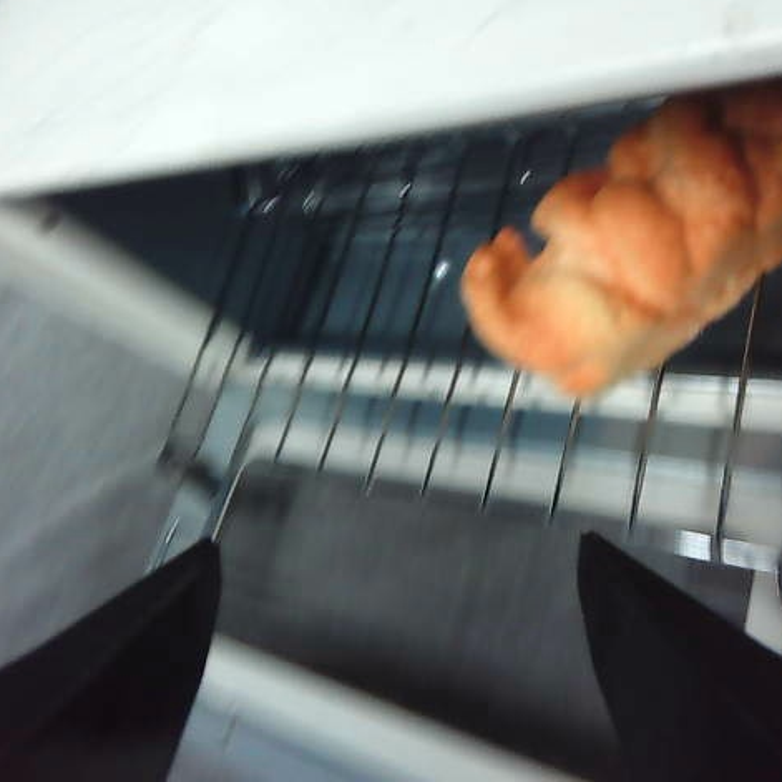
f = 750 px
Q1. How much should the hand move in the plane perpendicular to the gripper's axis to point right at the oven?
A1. left: 6.9 cm / up: 3.1 cm

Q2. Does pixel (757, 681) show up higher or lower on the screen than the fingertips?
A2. lower

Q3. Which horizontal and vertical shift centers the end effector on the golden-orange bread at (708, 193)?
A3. right: 7.7 cm / up: 4.8 cm

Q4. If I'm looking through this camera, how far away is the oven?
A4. 36.9 cm

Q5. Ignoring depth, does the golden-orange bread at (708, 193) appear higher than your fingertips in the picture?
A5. yes

